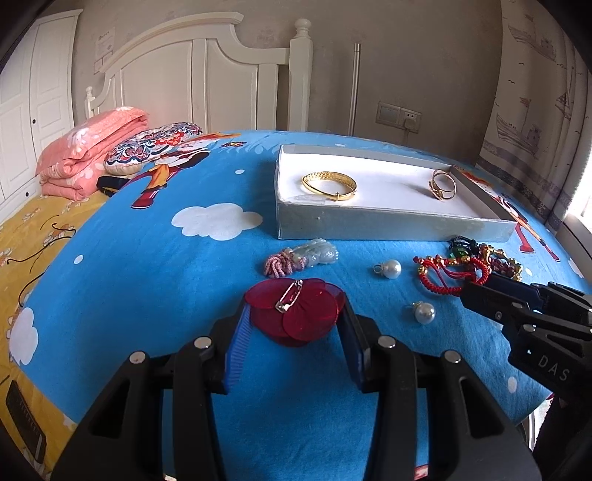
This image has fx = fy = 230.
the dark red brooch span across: 4.3 cm
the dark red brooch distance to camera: 10.4 cm
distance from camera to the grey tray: 17.4 cm
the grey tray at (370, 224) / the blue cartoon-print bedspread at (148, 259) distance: 18.1 cm
